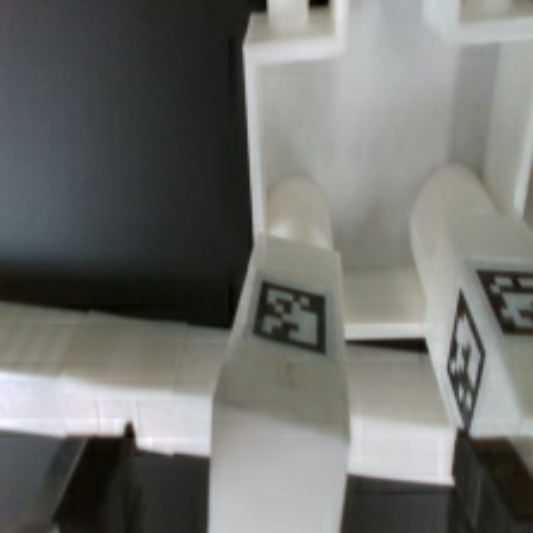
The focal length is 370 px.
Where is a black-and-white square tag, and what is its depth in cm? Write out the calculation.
Pixel: (286, 315)
Opposite edges: (257, 308), (324, 325)
Span in the image = sqrt((324 - 257)^2 + (325 - 308)^2) = 69 px
Real span: about 1.9 cm
Distance = focal length * real span / span in the image = 370 * 1.9 / 69 = 10.2 cm
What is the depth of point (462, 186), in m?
0.159
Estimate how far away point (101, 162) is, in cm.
17.4
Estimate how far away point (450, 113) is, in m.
0.158
